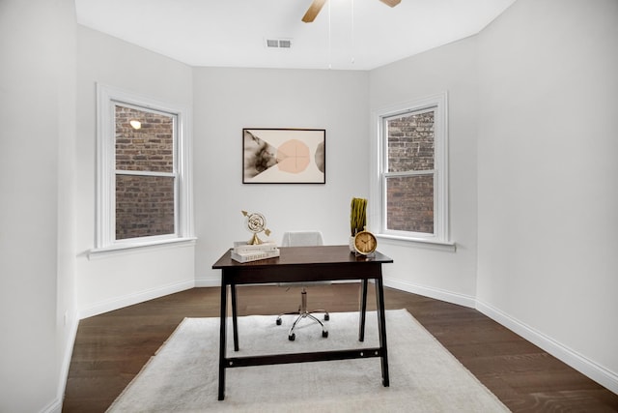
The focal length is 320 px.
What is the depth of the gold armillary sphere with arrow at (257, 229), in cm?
217.6
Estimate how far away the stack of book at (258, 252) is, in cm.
206.4
